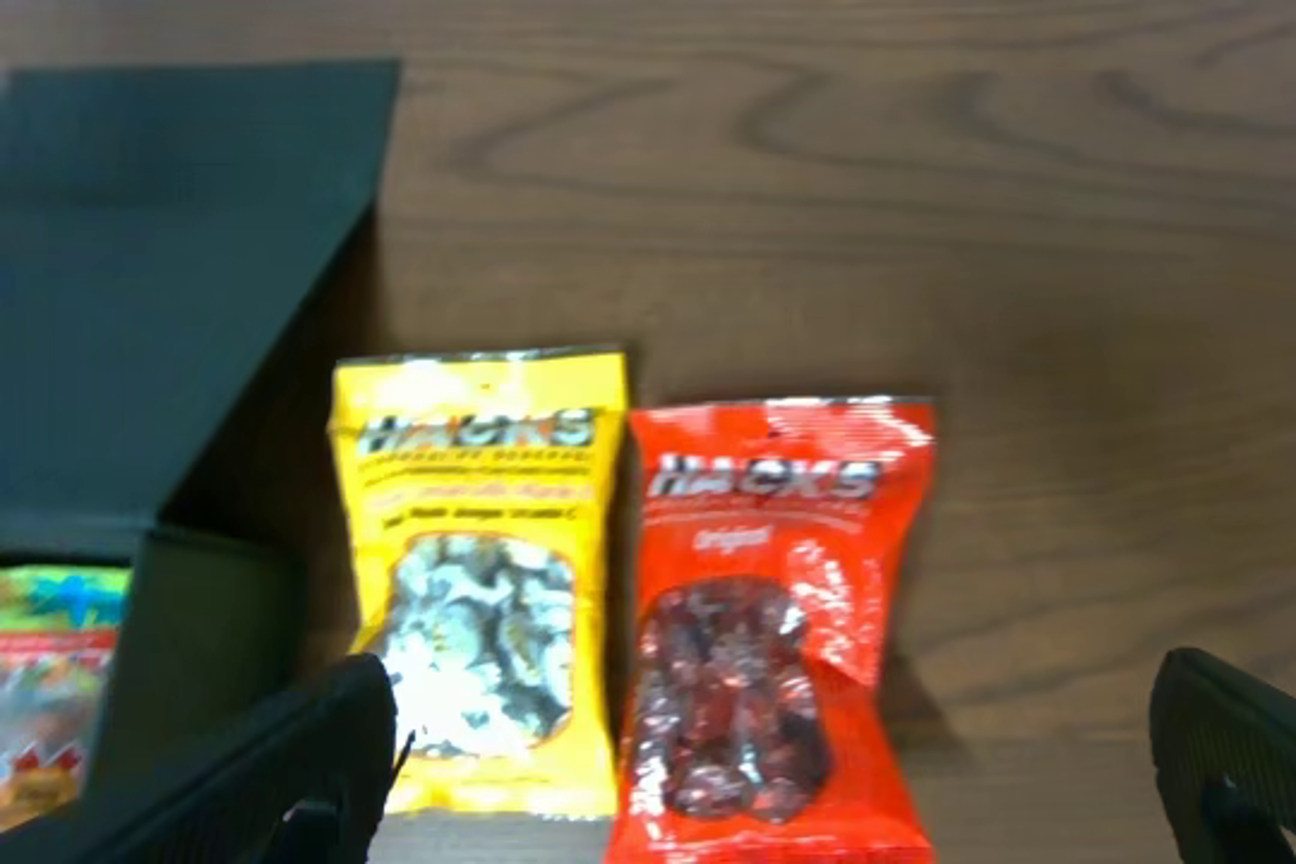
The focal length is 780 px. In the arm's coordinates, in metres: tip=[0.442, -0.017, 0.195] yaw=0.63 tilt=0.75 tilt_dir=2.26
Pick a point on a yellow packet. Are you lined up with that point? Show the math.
Yellow packet: pixel (476, 435)
Spot straight below the gripper: (791, 697)
Gap right in the image ≈ -0.119 m
Gap up in the image ≈ 0.093 m
Image right, in the arm's axes = (cos(yaw), sin(yaw)) = (cos(0.63), sin(0.63)) = (0.808, 0.589)
Image up, in the arm's axes = (-sin(yaw), cos(yaw)) = (-0.589, 0.808)
Move = gap right × image right + gap up × image up = -0.119 × (0.808, 0.589) + 0.093 × (-0.589, 0.808) = (-0.151, 0.005) m
Goal = tip + move = (0.442, -0.017) + (-0.151, 0.005) = (0.291, -0.012) m
Length of the move = √((-0.151)² + 0.005²) = 0.151 m
Lined up (within 0.02 m)? 0.151 ≥ 0.02, so no
